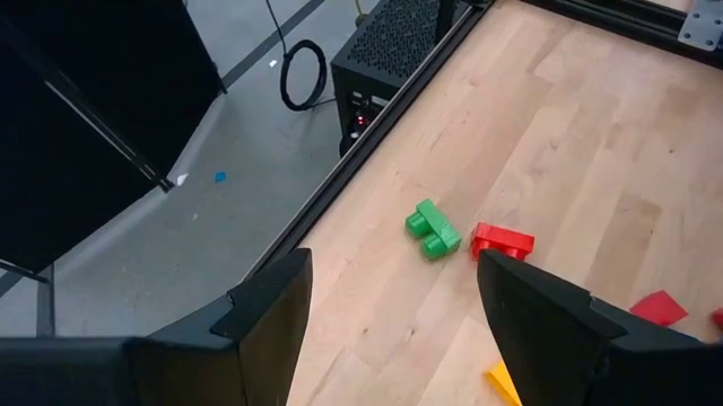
Relative to the gripper, how far over to the left or right is the yellow block located at column 498, row 382?
1) right: 0.121 m
2) left: 0.121 m
Answer: 1) right: 0.121 m
Relative to the gripper, how far over to the left or right is the green curved block located at column 430, row 227?
1) right: 0.065 m
2) left: 0.065 m
Answer: 1) right: 0.065 m
As the gripper's camera sees it, which way, up or down, to aim at the yellow block located at column 498, row 382?
1) down
2) up
Answer: 1) down
how far till the fingertips are even with the yellow block located at column 498, row 382
1) 0.040 m
2) 0.066 m
3) 0.181 m
4) 0.110 m
Answer: 3) 0.181 m
how much further does the gripper need to advance to be level with the green curved block located at column 430, row 227
1) 0.293 m
2) 0.195 m
Answer: 1) 0.293 m
